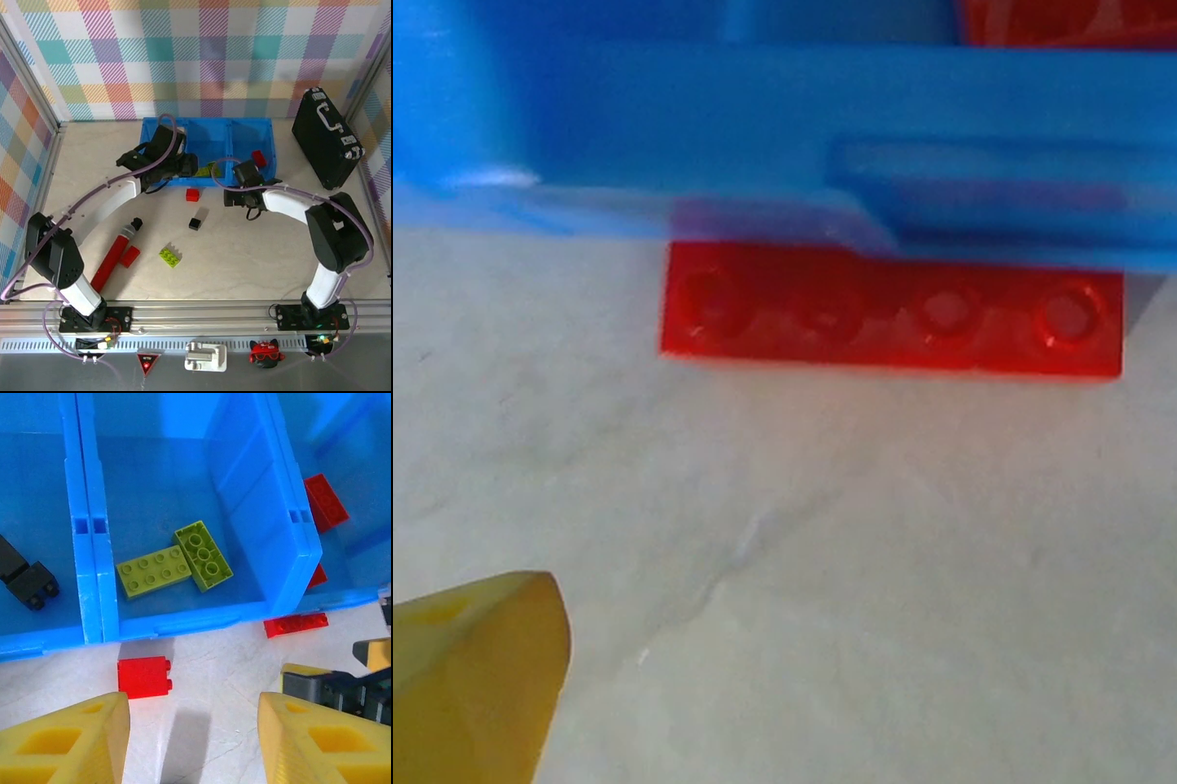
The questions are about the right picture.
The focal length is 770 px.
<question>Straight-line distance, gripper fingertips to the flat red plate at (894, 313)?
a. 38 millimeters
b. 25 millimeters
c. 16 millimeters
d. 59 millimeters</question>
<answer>a</answer>
